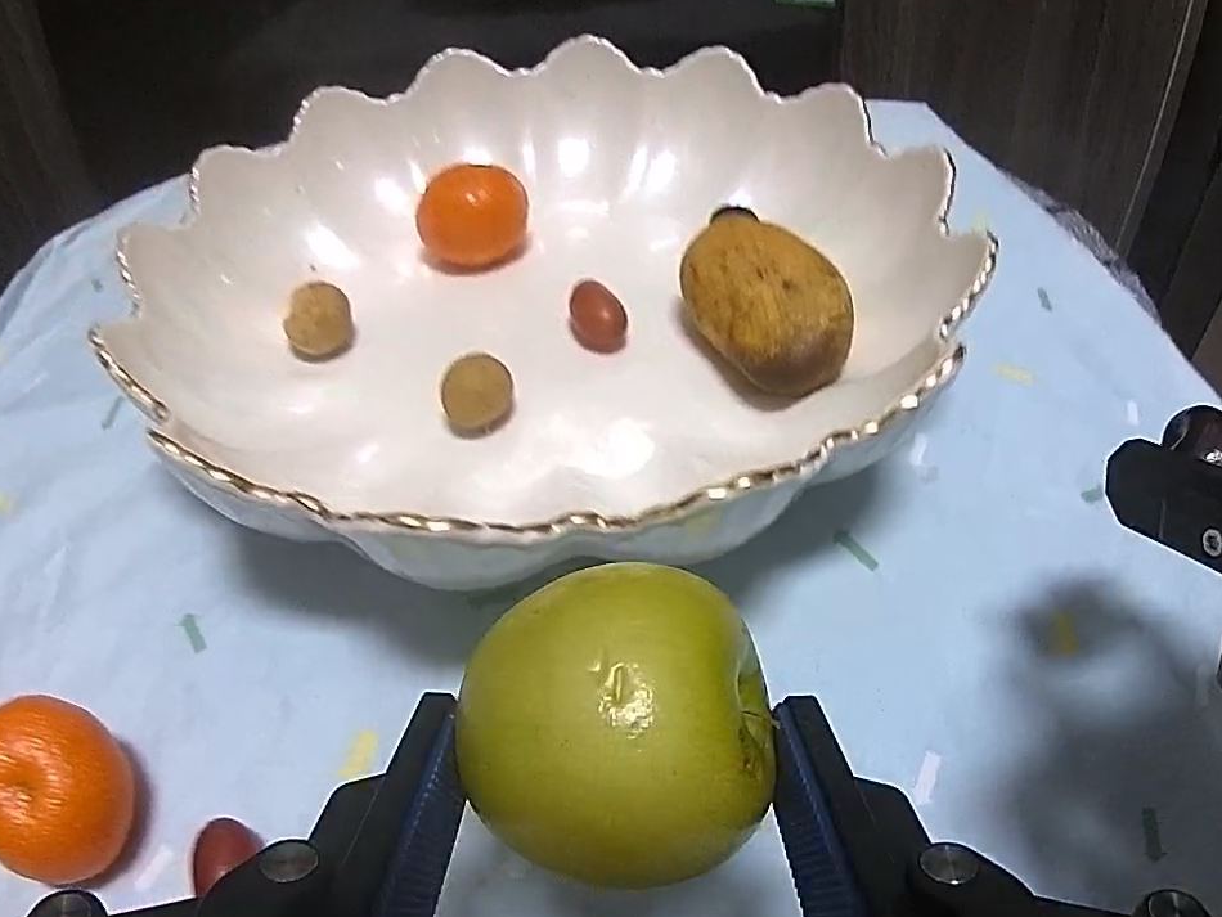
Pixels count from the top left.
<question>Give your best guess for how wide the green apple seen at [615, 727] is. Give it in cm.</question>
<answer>My estimate is 4.1 cm.</answer>
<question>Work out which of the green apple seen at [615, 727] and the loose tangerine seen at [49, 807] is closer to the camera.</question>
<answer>The green apple is nearer.</answer>
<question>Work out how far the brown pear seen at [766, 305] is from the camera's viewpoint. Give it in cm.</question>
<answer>The depth is 23.3 cm.</answer>
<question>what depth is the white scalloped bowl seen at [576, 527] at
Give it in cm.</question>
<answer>About 15.3 cm.</answer>
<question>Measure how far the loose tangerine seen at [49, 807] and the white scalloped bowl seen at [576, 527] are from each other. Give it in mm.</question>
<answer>137 mm or so.</answer>
